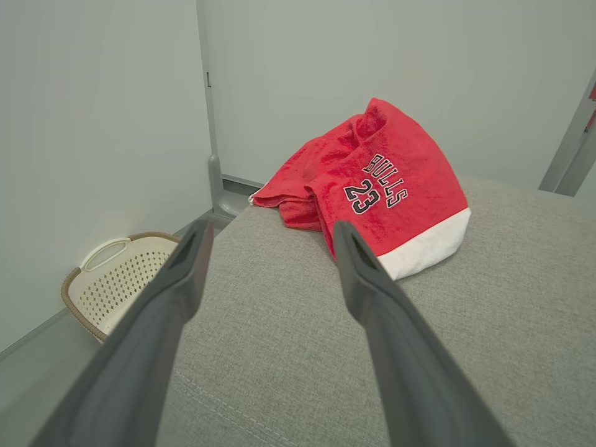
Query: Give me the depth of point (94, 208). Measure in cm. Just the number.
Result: 55.6
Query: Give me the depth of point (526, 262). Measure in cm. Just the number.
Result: 33.3
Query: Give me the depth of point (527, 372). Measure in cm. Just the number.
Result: 24.1
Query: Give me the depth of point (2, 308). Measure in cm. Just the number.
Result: 45.8
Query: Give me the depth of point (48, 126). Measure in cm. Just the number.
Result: 43.9
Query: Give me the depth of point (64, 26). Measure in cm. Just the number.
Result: 41.3
